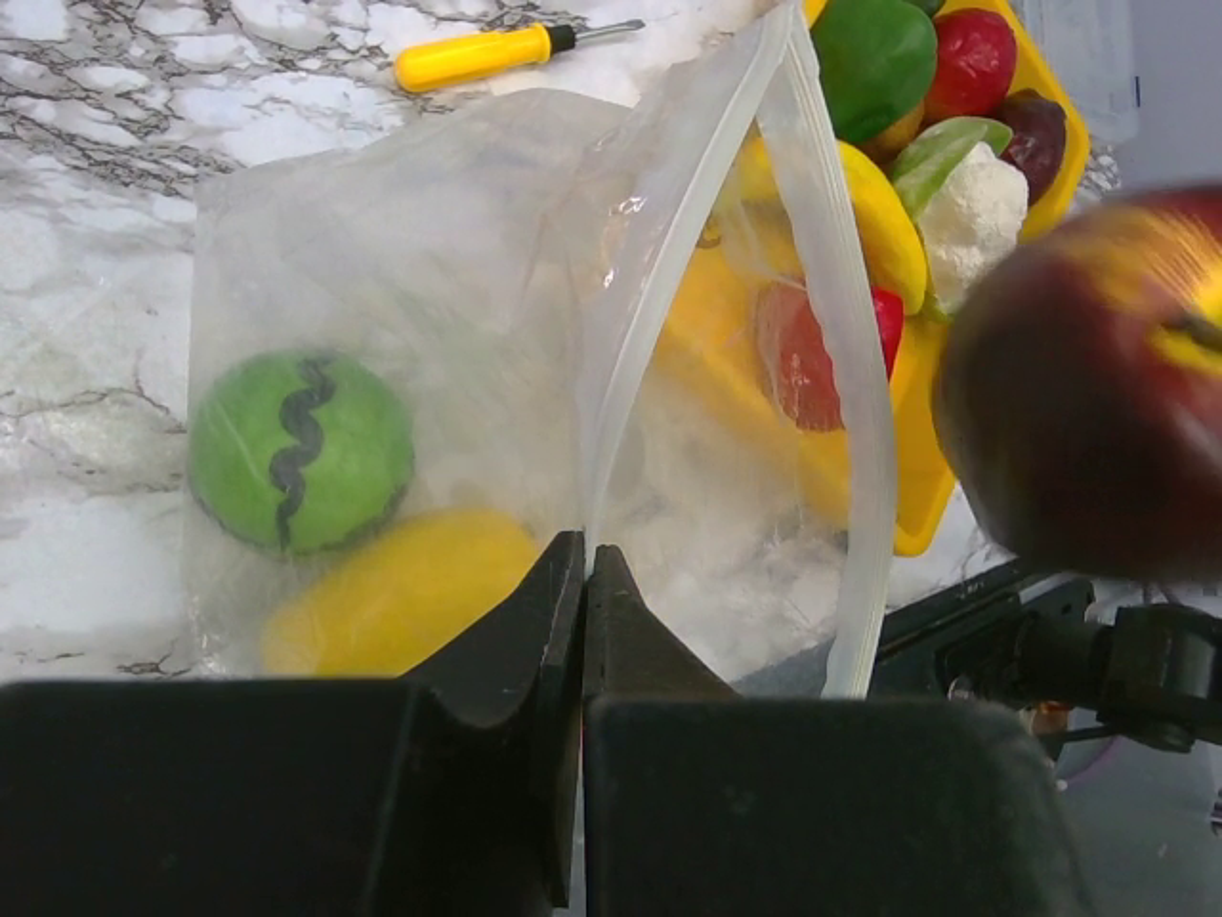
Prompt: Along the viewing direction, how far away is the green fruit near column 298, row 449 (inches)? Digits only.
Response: 12.0

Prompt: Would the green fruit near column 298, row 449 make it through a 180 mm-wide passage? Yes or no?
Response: Yes

